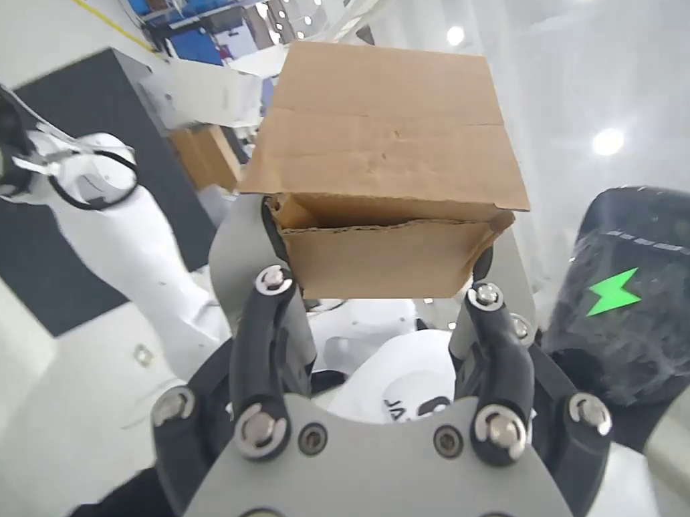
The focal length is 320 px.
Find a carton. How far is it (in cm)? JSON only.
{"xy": [386, 153], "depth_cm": 9.9}
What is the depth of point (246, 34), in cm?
682.5
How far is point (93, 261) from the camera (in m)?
0.40
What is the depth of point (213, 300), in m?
0.53
